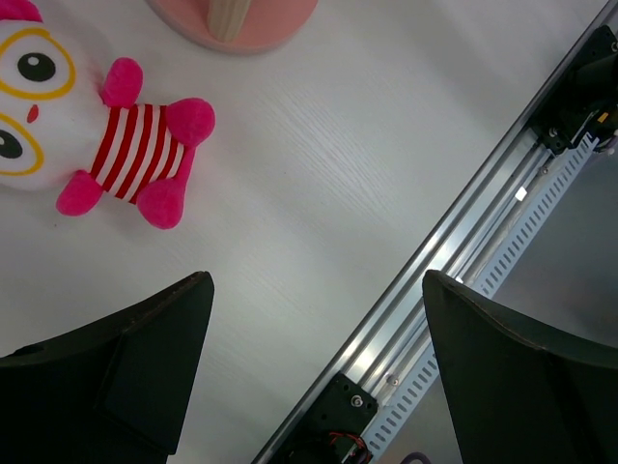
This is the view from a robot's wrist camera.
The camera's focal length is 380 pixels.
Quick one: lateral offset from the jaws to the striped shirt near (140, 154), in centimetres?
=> The left/right displacement of the striped shirt near (140, 154) relative to the tool tip is 13.7 centimetres left.
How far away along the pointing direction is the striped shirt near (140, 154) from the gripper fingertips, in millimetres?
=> Along where the gripper points, the separation between its tips and the striped shirt near (140, 154) is 151 millimetres.
